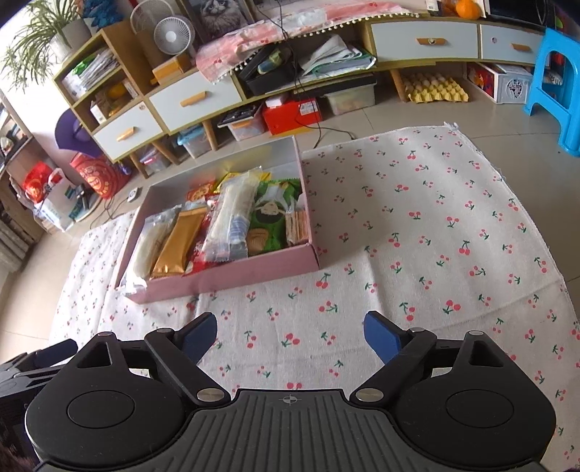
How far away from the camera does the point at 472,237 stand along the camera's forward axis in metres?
0.23

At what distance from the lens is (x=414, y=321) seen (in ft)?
0.70

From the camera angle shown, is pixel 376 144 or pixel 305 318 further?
pixel 376 144

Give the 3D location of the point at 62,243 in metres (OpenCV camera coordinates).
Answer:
(-1.584, -0.044, 1.376)

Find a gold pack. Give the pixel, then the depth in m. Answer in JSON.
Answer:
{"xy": [178, 243], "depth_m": 0.275}

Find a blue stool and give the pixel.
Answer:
(539,77)

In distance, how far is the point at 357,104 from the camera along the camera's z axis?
0.99 meters

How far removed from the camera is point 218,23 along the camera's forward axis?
2.754 ft

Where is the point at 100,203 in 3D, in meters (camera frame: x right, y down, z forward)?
(-1.168, -0.284, 1.349)

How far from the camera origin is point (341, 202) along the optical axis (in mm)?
317

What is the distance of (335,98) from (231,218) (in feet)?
3.11

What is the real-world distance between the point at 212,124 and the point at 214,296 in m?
1.05

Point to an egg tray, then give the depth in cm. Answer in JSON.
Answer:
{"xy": [437, 89], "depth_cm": 90.8}

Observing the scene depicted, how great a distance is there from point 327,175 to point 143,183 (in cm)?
124.0

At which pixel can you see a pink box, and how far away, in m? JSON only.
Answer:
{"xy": [232, 280], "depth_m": 0.276}

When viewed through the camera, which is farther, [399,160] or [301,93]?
[301,93]

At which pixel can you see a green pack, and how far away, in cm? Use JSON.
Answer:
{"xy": [270, 214], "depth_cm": 27.7}

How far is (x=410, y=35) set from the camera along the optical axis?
687 mm

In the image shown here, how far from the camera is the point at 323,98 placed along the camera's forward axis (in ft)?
3.31

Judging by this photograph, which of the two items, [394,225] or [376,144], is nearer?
[394,225]

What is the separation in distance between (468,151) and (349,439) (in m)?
0.38

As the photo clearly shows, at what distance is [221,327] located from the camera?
26.8 centimetres

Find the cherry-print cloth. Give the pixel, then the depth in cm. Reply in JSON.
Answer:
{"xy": [417, 236], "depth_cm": 25.9}
